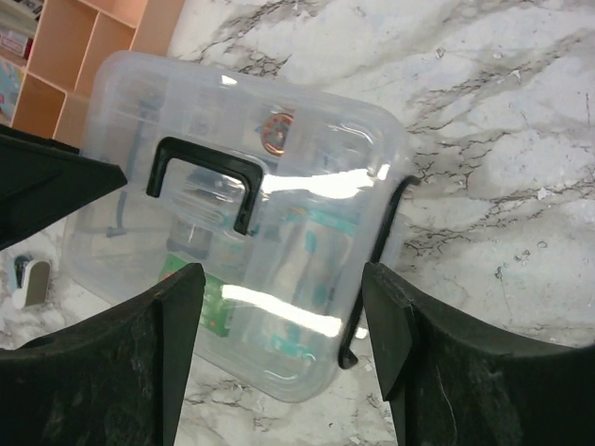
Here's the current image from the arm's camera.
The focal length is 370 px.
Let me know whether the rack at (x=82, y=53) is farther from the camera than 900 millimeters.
Nope.
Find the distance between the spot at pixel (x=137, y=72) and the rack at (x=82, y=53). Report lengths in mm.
About 201 millimeters.
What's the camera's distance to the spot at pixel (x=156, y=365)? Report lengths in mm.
Approximately 97 millimeters.
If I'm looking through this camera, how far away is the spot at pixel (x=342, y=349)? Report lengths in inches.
Roughly 7.8 inches from the viewpoint.
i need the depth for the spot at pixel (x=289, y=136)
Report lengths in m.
The spot at pixel (x=289, y=136) sits about 0.198 meters away.
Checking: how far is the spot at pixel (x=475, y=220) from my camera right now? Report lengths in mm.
The depth is 283 millimeters.
